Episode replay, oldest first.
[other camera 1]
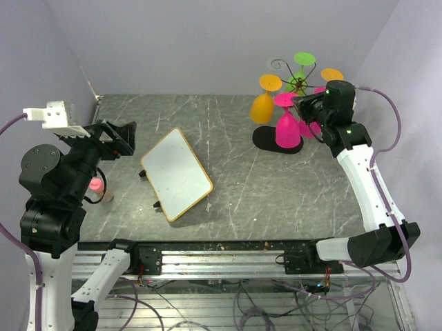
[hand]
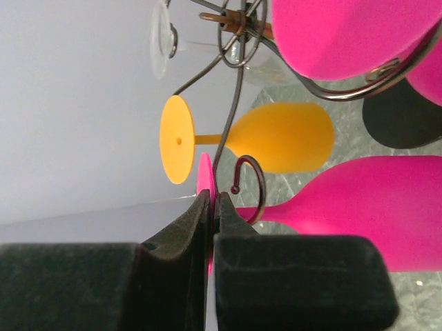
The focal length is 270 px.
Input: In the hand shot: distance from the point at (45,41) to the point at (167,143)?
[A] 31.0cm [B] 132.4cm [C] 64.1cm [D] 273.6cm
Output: A
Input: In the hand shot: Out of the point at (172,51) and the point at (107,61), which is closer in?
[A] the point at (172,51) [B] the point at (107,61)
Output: A
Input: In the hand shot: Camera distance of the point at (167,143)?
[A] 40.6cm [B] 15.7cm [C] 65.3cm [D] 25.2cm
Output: D
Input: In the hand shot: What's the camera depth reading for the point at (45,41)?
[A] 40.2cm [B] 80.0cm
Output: A
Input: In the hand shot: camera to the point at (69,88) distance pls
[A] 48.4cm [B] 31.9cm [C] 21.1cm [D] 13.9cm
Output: A
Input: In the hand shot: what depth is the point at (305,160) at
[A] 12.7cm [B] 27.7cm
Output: B
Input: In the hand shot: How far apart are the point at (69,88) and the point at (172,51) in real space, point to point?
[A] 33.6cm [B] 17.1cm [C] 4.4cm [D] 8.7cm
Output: A
